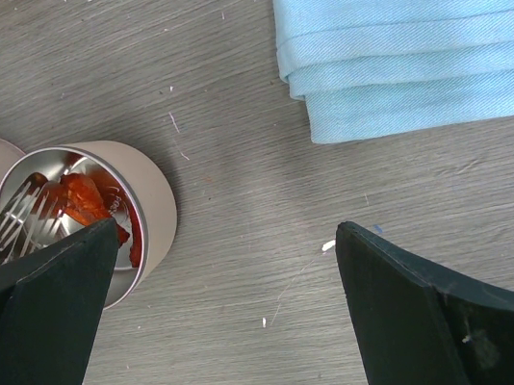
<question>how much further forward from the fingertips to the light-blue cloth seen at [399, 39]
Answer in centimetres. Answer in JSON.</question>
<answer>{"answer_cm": 10.4}</answer>
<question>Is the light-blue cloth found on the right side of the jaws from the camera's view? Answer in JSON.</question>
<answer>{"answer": true}</answer>
